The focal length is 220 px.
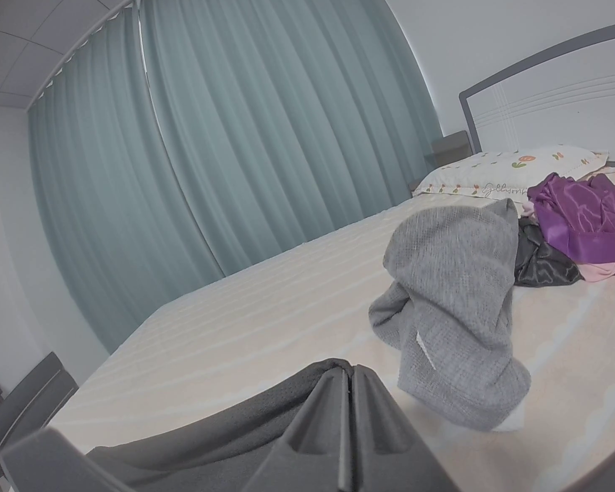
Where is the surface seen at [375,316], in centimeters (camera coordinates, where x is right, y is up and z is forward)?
(8.4, -8.9, 25.7)

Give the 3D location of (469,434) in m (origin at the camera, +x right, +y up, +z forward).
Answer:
(0.110, -0.134, 0.094)

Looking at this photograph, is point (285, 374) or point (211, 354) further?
point (211, 354)

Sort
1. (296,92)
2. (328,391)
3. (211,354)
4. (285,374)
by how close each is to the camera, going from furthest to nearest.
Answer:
(296,92) > (211,354) > (285,374) > (328,391)

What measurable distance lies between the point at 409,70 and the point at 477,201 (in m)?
1.207

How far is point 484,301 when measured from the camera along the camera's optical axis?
12.4cm

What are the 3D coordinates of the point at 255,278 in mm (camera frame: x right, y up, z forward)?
(-187, -117, 781)

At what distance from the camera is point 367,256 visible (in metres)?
0.517

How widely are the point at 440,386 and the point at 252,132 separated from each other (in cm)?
140.8

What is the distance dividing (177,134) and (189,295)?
38.43 inches

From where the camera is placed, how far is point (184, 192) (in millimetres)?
1294

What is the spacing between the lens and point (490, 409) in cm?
8.0

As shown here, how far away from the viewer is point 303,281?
548 millimetres

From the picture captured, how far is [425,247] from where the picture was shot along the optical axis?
0.626 ft

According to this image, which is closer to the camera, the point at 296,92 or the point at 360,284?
the point at 360,284

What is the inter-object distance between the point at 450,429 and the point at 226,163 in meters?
1.439

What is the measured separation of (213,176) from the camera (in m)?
1.276

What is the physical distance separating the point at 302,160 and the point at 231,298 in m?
0.907

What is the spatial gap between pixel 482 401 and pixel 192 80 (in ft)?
5.762

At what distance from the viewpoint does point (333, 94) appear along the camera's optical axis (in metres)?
1.164

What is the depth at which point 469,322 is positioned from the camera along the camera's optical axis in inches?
4.53

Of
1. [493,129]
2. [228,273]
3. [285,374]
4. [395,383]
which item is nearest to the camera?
[395,383]

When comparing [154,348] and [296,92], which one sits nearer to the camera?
[154,348]
